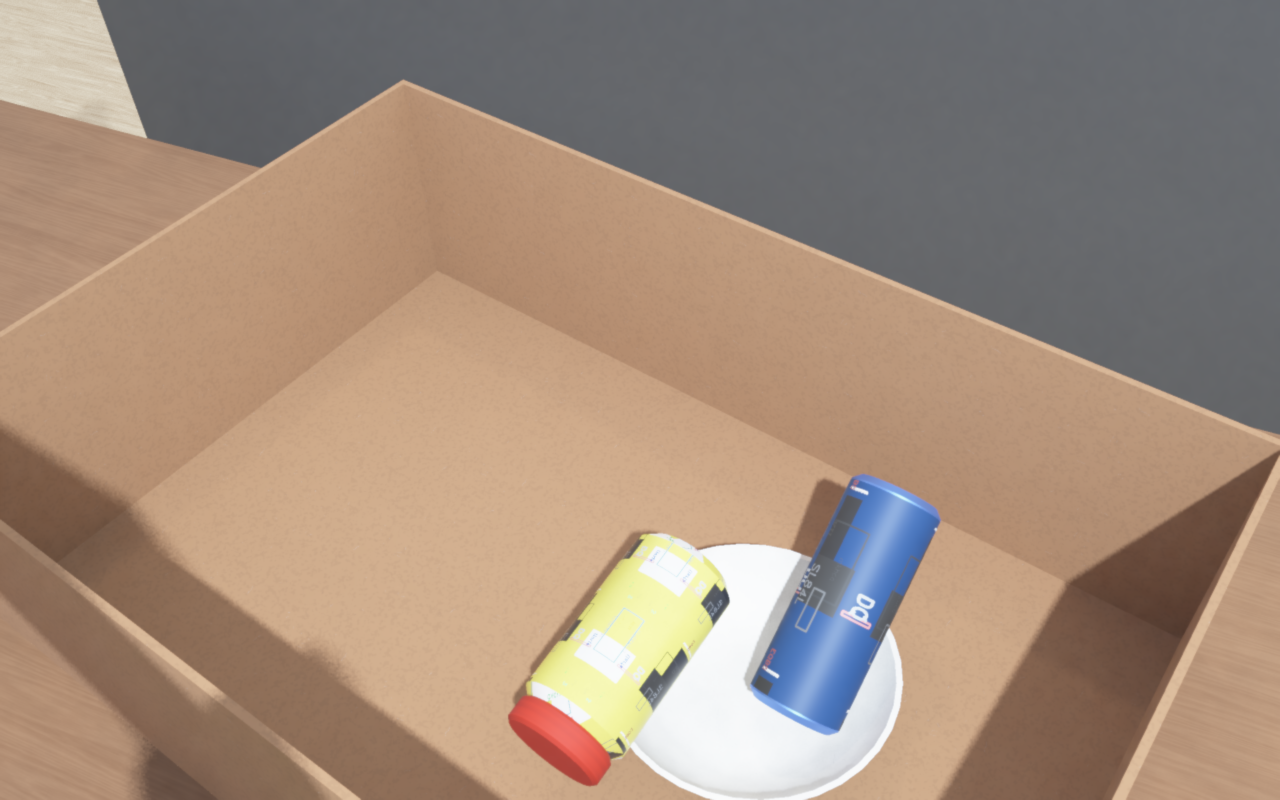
Input: am i right that the spot at pixel (509,272) is further from camera than the can near (845,604)
A. No B. Yes
Output: B
Input: am i right that the jar near (620,657) is further from camera than the spot at pixel (32,290)
A. Yes B. No
Output: B
Input: am i right that the spot at pixel (289,586) is further from camera than the spot at pixel (207,767)
A. Yes B. No
Output: A
